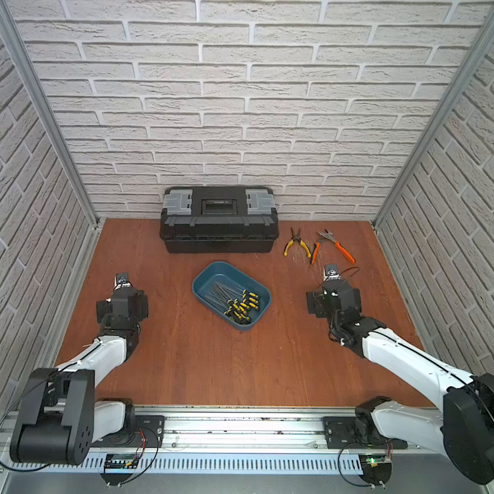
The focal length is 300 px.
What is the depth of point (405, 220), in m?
1.10
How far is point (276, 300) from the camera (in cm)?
100.3
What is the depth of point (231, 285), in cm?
102.7
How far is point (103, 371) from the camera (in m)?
0.55
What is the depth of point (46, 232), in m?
0.94
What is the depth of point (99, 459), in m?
0.72
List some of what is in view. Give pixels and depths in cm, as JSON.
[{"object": "yellow handled pliers", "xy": [297, 238], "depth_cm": 118.0}, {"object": "black plastic toolbox", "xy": [194, 220], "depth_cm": 99.4}]
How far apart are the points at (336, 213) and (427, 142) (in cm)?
39.4
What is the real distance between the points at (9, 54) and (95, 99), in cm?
21.6
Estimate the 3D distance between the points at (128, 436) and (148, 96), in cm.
90.5
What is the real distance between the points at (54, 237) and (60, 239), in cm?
3.9
